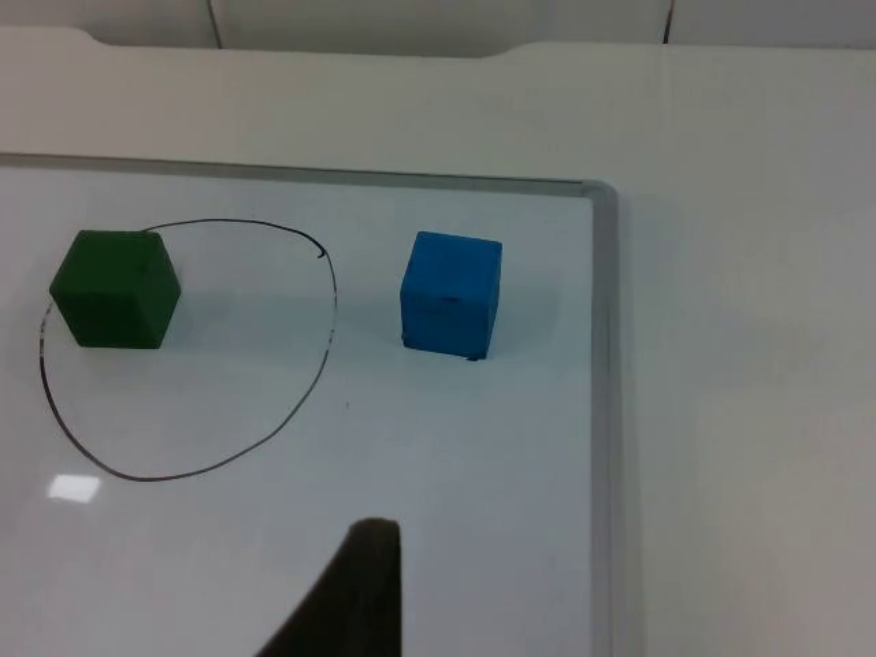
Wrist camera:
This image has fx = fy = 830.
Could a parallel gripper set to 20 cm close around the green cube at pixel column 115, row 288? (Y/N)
Y

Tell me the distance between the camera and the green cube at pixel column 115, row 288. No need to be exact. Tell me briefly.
Around 46 cm.

